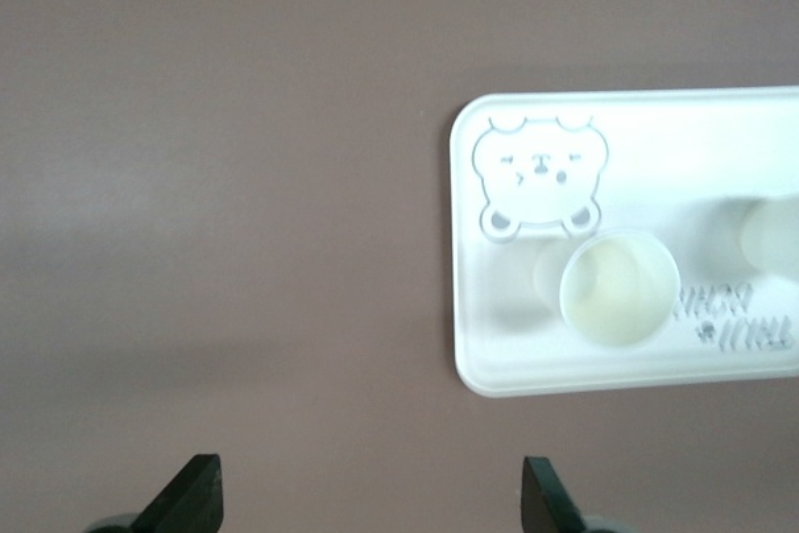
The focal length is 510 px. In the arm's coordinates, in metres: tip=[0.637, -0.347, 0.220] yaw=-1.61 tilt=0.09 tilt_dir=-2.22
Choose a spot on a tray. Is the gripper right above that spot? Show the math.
Tray: pixel (673, 165)
Where the gripper would land: (367, 330)
Offset right in the image ≈ 0.235 m
Offset up in the image ≈ 0.120 m
Image right, in the arm's axes = (cos(yaw), sin(yaw)) = (cos(-1.61), sin(-1.61)) = (-0.039, -0.999)
Image up, in the arm's axes = (-sin(yaw), cos(yaw)) = (0.999, -0.039)
Move = offset right · image right + offset up · image up = 0.235 · (-0.039, -0.999) + 0.120 · (0.999, -0.039) = (0.111, -0.239) m
New position = tip + move = (0.637, -0.347) + (0.111, -0.239) = (0.748, -0.586) m
Distance to move = √(0.111² + (-0.239)²) = 0.264 m
Lined up (within 0.02 m)? 0.264 ≥ 0.02, so no
